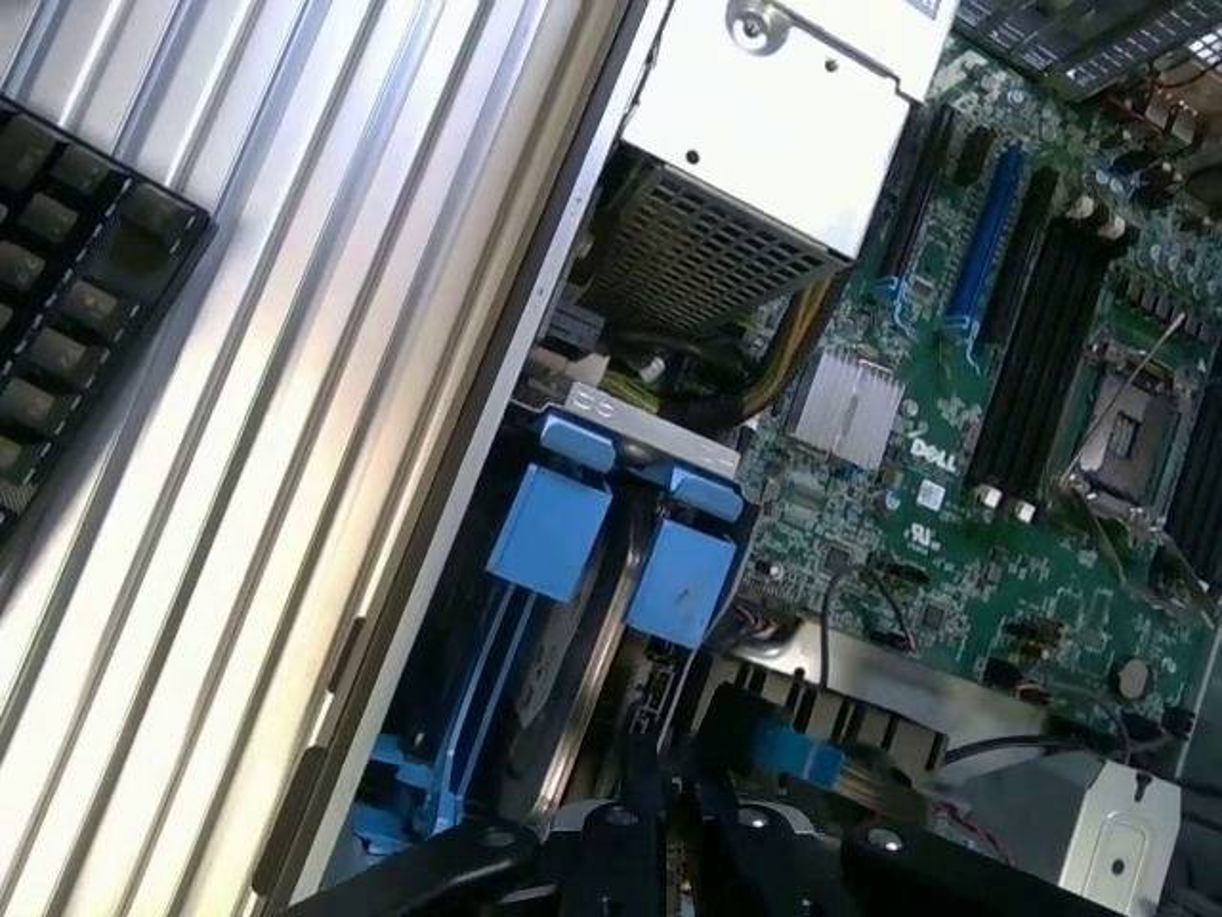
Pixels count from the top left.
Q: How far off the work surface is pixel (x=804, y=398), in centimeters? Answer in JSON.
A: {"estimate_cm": 3.8}
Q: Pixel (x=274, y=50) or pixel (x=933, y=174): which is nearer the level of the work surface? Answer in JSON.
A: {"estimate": "pixel (x=274, y=50)"}
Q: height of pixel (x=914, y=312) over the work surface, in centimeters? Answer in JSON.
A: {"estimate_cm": 3.1}
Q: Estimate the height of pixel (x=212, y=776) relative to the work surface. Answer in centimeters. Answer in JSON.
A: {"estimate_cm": 0.0}
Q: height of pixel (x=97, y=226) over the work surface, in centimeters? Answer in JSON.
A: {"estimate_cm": 3.2}
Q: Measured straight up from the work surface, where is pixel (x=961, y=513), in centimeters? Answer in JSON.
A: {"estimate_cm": 3.5}
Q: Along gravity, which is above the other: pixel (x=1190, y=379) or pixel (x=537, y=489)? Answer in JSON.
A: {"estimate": "pixel (x=537, y=489)"}
